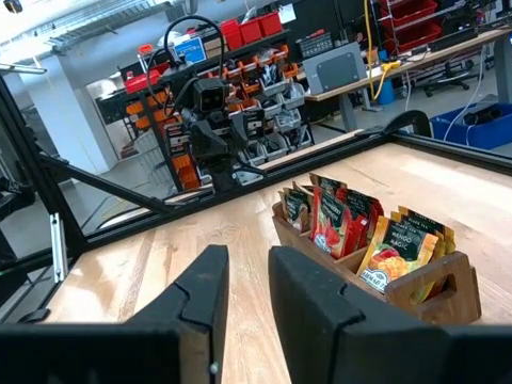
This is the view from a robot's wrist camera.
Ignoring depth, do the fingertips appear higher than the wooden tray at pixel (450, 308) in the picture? yes
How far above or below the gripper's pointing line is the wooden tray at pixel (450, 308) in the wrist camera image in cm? down 12.1
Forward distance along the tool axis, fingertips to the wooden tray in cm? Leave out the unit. 12.1
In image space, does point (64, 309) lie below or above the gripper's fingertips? below
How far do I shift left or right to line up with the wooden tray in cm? right 17.2
